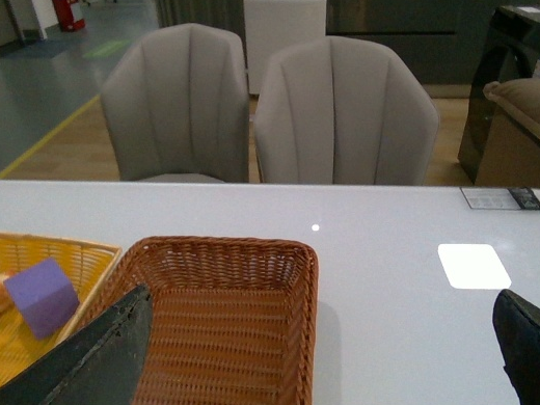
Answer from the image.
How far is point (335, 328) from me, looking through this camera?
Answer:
about 494 millimeters
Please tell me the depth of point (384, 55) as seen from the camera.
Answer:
about 985 millimeters
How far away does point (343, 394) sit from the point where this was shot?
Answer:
about 428 millimeters
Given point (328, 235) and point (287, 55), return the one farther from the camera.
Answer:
point (287, 55)
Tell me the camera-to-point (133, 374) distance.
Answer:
about 90 millimeters
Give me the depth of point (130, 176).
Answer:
about 1265 millimeters
